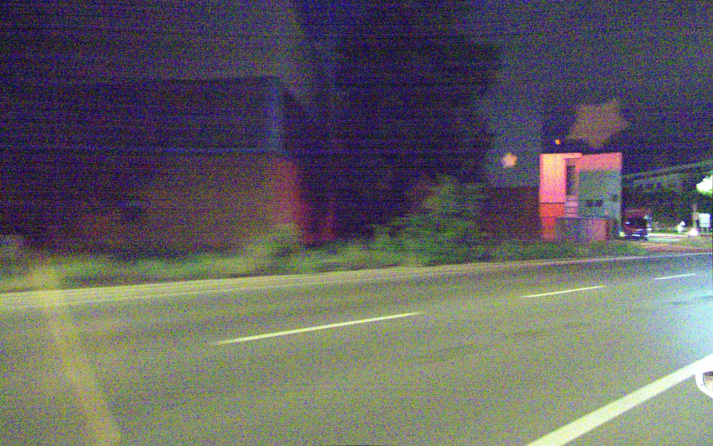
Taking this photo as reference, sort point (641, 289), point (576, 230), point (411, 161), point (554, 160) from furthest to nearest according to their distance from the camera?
point (554, 160) > point (576, 230) > point (411, 161) > point (641, 289)

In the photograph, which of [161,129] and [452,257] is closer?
[452,257]

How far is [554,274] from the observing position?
1056 cm

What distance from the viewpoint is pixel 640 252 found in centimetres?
1765

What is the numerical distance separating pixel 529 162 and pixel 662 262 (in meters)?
15.3

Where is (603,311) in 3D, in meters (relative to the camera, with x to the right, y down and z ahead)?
(4.23, 1.43, 6.34)

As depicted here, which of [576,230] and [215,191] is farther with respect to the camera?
[576,230]

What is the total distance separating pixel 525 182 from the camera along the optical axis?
92.8 ft

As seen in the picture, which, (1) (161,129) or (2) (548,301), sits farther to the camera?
(1) (161,129)

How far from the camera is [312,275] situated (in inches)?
344

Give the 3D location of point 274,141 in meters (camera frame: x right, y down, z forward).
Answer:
(-3.41, -3.25, 14.76)

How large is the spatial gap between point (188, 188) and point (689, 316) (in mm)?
15889

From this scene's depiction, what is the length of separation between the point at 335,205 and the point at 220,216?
1529cm

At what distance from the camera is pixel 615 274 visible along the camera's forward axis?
10.8m

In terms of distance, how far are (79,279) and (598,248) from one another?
20005 millimetres

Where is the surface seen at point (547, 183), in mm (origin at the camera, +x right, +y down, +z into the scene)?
(21923, -4746, 42445)

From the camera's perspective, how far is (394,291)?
756 centimetres

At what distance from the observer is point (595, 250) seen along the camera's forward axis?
17415mm

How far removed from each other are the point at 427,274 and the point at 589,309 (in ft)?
13.1

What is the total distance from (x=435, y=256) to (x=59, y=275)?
938cm

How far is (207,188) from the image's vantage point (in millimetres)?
15089

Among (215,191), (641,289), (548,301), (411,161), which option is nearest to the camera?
(548,301)

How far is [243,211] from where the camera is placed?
1496cm
